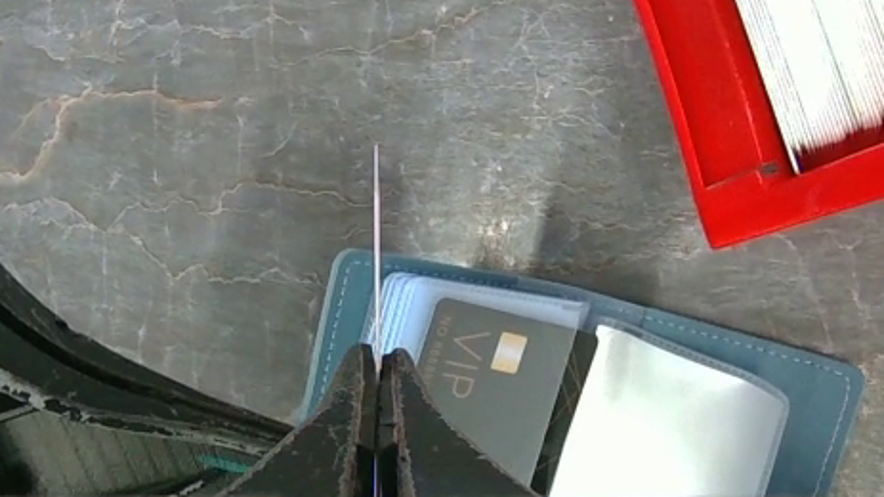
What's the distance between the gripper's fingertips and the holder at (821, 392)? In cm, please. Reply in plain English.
The fingertips are 13.6 cm from the holder at (821, 392).
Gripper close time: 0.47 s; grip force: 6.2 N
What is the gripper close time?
0.47 s
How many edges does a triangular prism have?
nine
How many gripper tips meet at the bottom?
two
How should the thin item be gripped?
gently, by its flat faces
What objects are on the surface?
blue card wallet with cards, red box of thin white items
